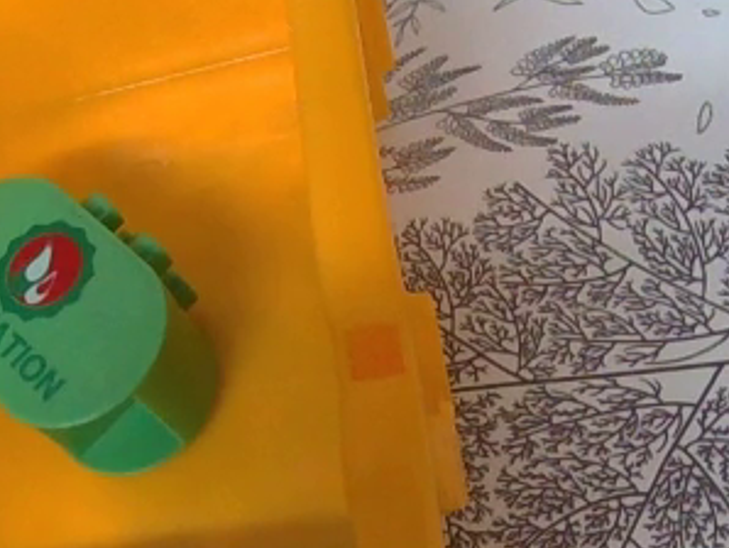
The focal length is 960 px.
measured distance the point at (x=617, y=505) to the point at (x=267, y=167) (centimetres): 10
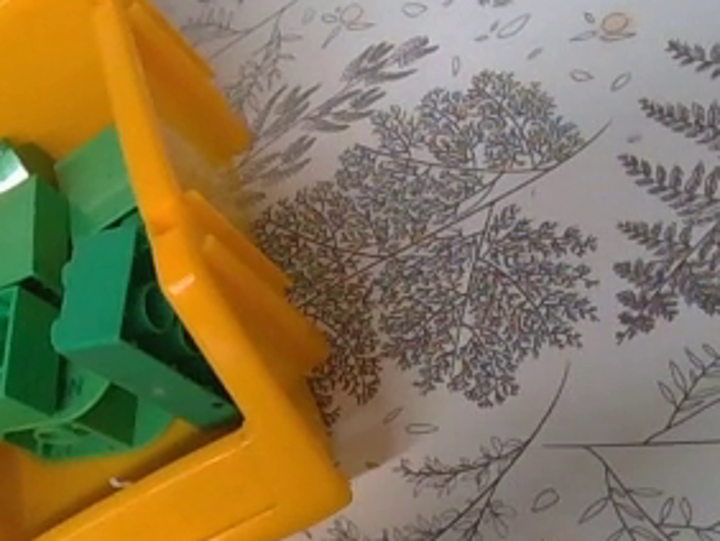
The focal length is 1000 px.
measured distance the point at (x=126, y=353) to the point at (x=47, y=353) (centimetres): 4
